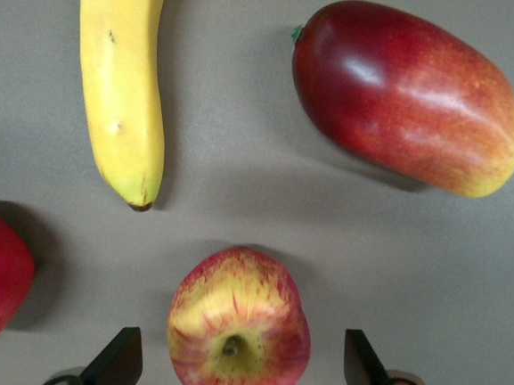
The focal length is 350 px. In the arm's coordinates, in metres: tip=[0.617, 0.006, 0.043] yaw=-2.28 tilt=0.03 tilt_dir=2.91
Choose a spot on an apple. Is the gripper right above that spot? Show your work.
Apple: at (240, 329)
Where the gripper would land: (243, 348)
Gap right in the image ≈ 0.001 m
Gap up in the image ≈ 0.016 m
Image right, in the arm's axes = (cos(yaw), sin(yaw)) = (cos(-2.28), sin(-2.28)) = (-0.651, -0.759)
Image up, in the arm's axes = (-sin(yaw), cos(yaw)) = (0.759, -0.651)
Move = gap right × image right + gap up × image up = 0.001 × (-0.651, -0.759) + 0.016 × (0.759, -0.651) = (0.011, -0.011) m
Goal = tip + move = (0.617, 0.006) + (0.011, -0.011) = (0.628, -0.005) m
Length of the move = √(0.011² + (-0.011)²) = 0.016 m
Lined up (within 0.02 m)? 0.016 < 0.02, so yes
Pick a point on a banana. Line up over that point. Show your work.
Banana: at (121, 94)
Where the gripper would land: (243, 348)
Gap right in the image ≈ -0.054 m
Gap up in the image ≈ 0.120 m
Image right, in the arm's axes = (cos(yaw), sin(yaw)) = (cos(-2.28), sin(-2.28)) = (-0.651, -0.759)
Image up, in the arm's axes = (-sin(yaw), cos(yaw)) = (0.759, -0.651)
Move = gap right × image right + gap up × image up = -0.054 × (-0.651, -0.759) + 0.120 × (0.759, -0.651) = (0.126, -0.037) m
Goal = tip + move = (0.617, 0.006) + (0.126, -0.037) = (0.743, -0.031) m
Length of the move = √(0.126² + (-0.037)²) = 0.131 m
Lined up before the move (within 0.02 m)? 0.131 ≥ 0.02, so no
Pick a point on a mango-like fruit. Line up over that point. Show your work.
Mango-like fruit: at (411, 94)
Where the gripper would land: (243, 348)
Gap right in the image ≈ 0.072 m
Gap up in the image ≈ 0.114 m
Image right, in the arm's axes = (cos(yaw), sin(yaw)) = (cos(-2.28), sin(-2.28)) = (-0.651, -0.759)
Image up, in the arm's axes = (-sin(yaw), cos(yaw)) = (0.759, -0.651)
Move = gap right × image right + gap up × image up = 0.072 × (-0.651, -0.759) + 0.114 × (0.759, -0.651) = (0.040, -0.129) m
Goal = tip + move = (0.617, 0.006) + (0.040, -0.129) = (0.657, -0.123) m
Length of the move = √(0.040² + (-0.129)²) = 0.135 m
Lined up before the move (within 0.02 m)? 0.135 ≥ 0.02, so no
